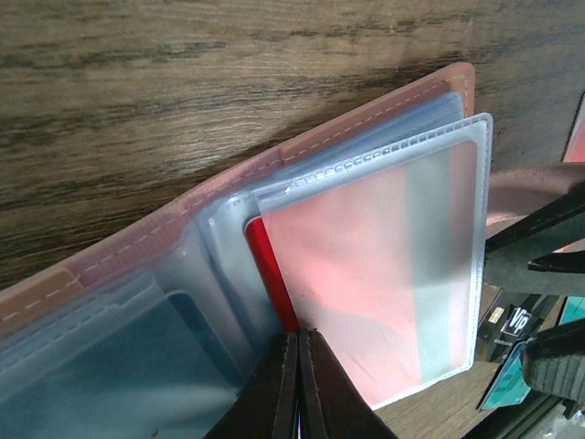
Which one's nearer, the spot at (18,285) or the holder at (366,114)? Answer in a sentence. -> It looks like the spot at (18,285) is nearer.
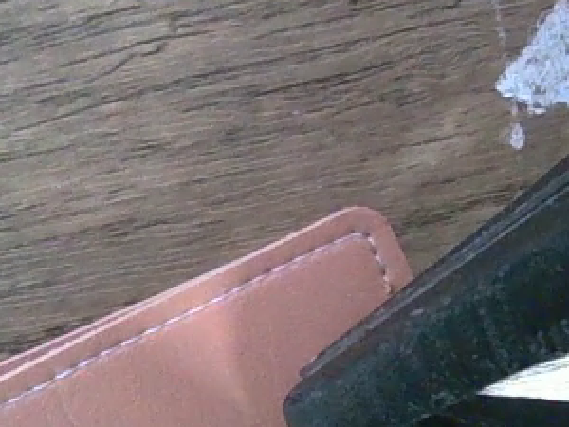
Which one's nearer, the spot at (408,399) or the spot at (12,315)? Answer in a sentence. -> It looks like the spot at (408,399) is nearer.
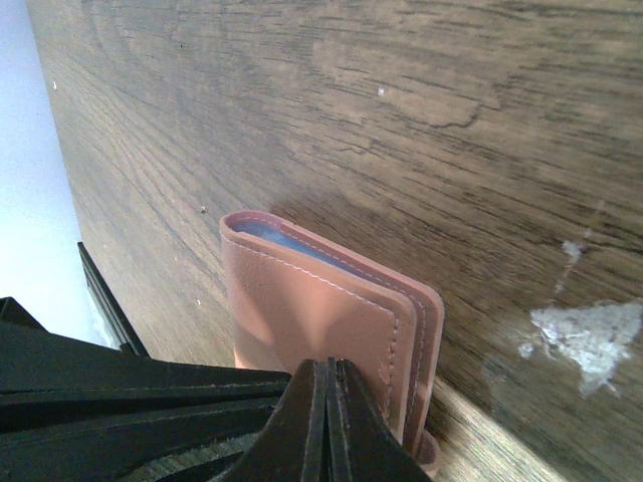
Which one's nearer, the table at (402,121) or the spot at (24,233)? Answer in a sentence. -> It looks like the table at (402,121) is nearer.
